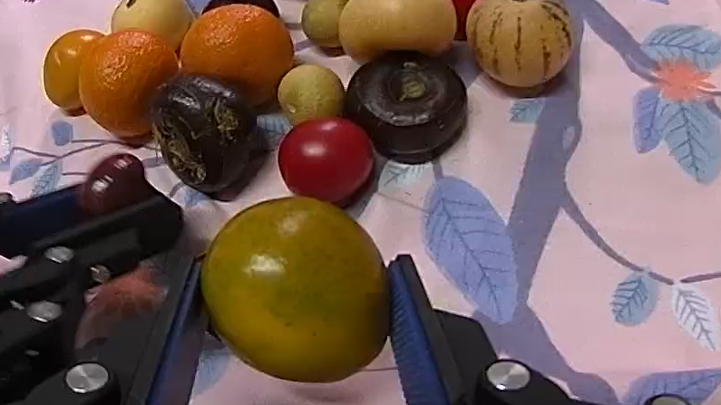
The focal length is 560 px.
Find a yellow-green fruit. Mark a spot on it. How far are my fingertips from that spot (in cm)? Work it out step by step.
Where the fingertips would meet: pixel (304, 285), depth ≈ 12.9 cm
Yellow-green fruit: pixel (297, 288), depth ≈ 10.2 cm
Forward = object depth − fingertip depth = 10.2 − 12.9 = -2.7 cm
Right of the fingertips ≈ -0.2 cm
Down from the fingertips ≈ -0.7 cm
Distance = √(forward² + right² + down²) = √((-2.7)² + (-0.2)² + (-0.7)²) = 2.8 cm
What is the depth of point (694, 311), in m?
0.133
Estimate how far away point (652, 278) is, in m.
0.145
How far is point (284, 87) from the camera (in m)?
0.211
